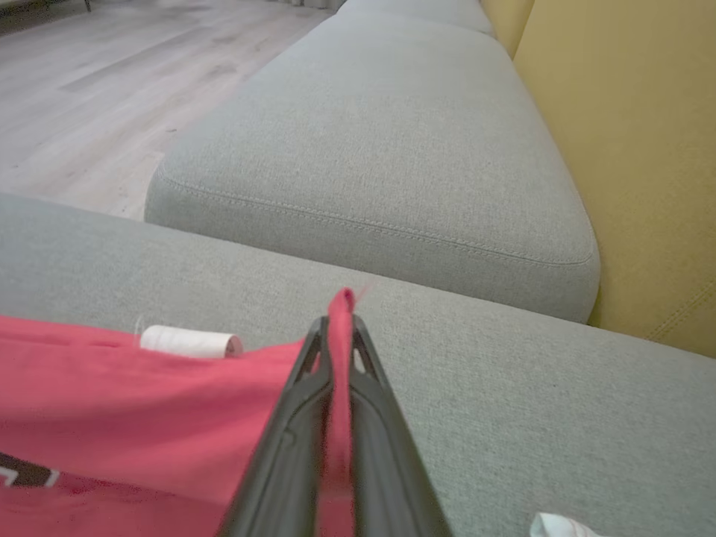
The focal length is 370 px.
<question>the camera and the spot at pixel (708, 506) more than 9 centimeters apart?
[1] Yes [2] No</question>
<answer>1</answer>
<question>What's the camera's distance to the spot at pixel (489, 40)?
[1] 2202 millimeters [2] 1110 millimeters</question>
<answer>2</answer>
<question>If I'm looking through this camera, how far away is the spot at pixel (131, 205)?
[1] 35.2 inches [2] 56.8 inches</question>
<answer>1</answer>
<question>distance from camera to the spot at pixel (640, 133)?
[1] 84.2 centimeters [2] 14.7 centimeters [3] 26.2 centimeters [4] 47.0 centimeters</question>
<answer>4</answer>
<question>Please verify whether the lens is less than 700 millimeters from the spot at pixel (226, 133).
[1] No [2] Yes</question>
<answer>2</answer>
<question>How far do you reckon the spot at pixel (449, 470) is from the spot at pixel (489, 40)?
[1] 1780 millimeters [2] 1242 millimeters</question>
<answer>2</answer>
